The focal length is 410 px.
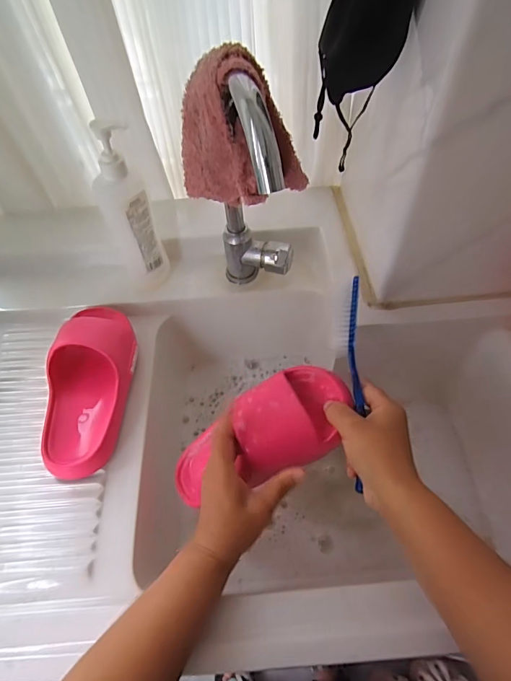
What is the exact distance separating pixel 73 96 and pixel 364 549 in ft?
2.291

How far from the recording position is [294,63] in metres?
0.540

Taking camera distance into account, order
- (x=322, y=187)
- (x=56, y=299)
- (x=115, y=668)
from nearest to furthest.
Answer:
(x=115, y=668), (x=322, y=187), (x=56, y=299)

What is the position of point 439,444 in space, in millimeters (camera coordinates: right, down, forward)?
(274, 156, 610)

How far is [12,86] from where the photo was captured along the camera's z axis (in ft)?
1.696

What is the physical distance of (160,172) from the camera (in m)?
0.634

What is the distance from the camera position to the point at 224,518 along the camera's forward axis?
0.367 m

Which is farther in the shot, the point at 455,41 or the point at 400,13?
the point at 400,13

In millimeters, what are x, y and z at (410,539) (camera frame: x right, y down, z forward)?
(122, 157, 322)

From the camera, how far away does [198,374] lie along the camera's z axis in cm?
69.5

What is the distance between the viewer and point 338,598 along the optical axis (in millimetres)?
382

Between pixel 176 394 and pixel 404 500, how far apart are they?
0.396 metres

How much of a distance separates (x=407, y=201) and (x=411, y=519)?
0.979 ft

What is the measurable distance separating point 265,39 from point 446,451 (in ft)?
2.079

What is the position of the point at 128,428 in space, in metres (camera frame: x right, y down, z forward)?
(-0.159, 0.109, 0.510)

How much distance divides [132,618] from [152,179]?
1.814 ft

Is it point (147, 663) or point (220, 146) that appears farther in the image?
point (220, 146)

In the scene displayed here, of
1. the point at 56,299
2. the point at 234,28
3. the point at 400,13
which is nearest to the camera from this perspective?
the point at 400,13

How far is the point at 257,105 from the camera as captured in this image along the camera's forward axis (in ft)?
1.068

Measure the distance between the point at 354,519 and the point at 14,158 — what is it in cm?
71.1

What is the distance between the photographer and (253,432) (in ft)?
1.349

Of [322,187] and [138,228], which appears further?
[322,187]

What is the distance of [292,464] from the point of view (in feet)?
1.344
